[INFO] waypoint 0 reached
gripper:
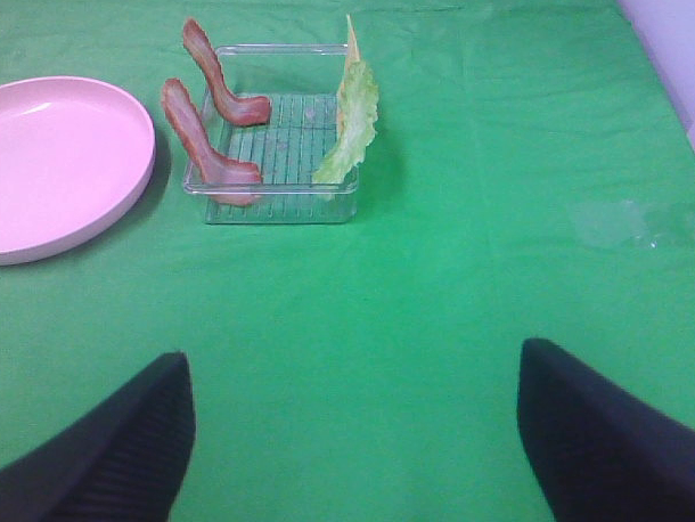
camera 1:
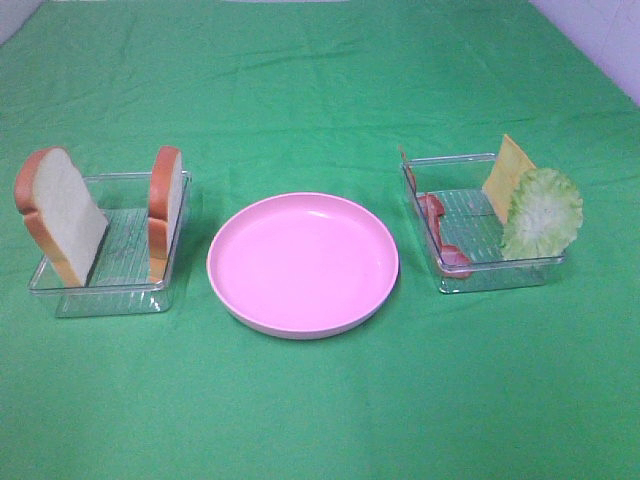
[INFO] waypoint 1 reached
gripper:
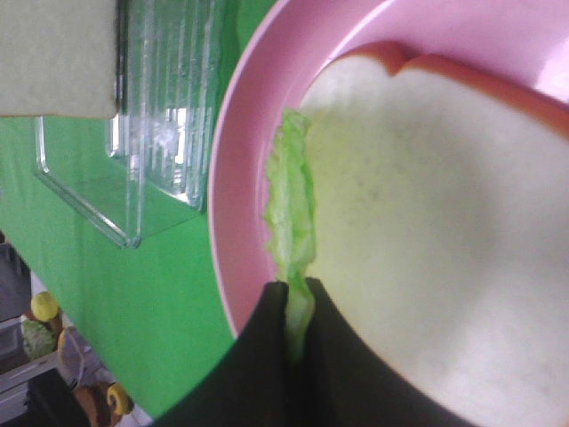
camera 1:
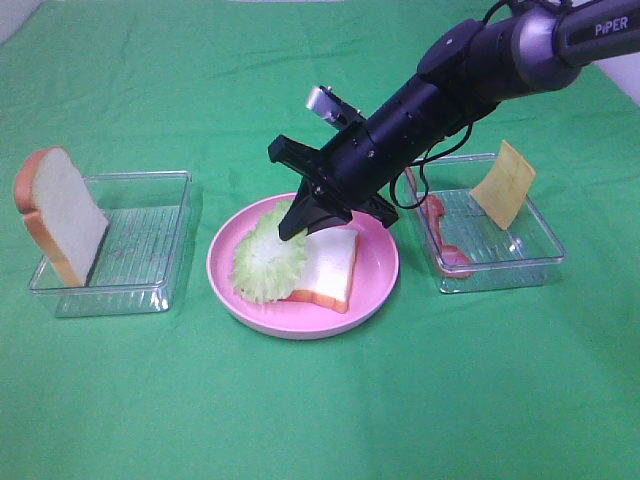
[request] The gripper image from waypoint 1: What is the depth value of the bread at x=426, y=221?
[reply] 13.3 cm from the camera.
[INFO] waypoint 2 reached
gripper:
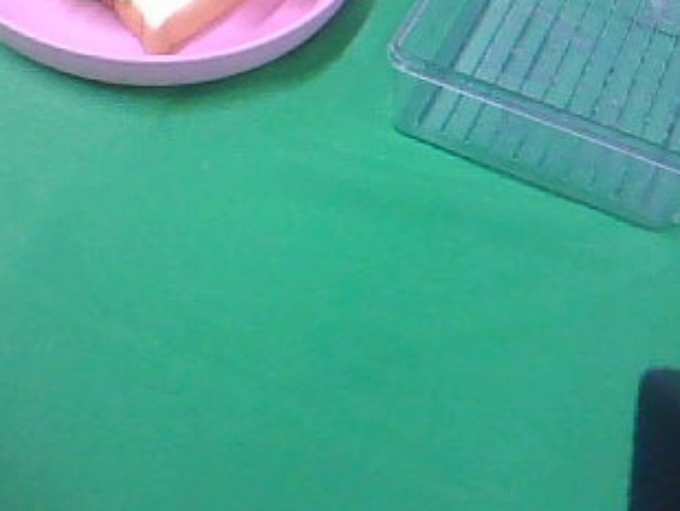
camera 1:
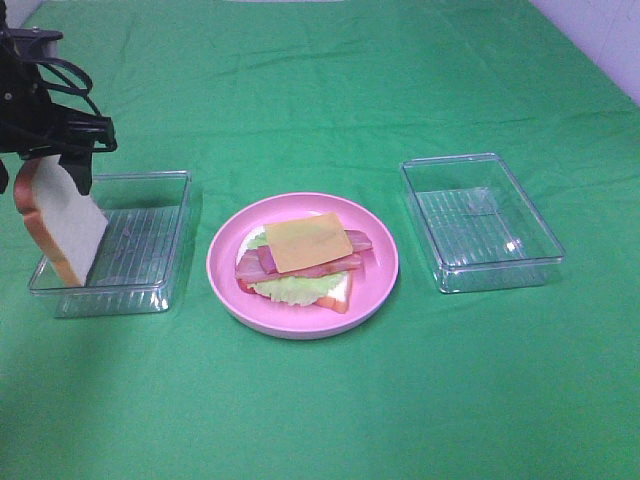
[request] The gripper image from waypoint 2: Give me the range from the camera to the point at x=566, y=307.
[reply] It's about 42.4 cm away.
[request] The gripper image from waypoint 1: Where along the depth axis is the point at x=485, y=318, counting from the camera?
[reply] Approximately 12.6 cm.
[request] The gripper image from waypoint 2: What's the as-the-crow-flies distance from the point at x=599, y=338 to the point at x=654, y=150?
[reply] Approximately 7.3 cm.
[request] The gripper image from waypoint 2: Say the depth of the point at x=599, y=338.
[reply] The camera is 41.7 cm from the point at x=599, y=338.
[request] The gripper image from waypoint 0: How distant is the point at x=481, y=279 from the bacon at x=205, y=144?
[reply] It comes to 24.0 cm.
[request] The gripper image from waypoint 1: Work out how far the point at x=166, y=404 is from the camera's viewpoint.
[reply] It's roughly 34.4 cm from the lens.
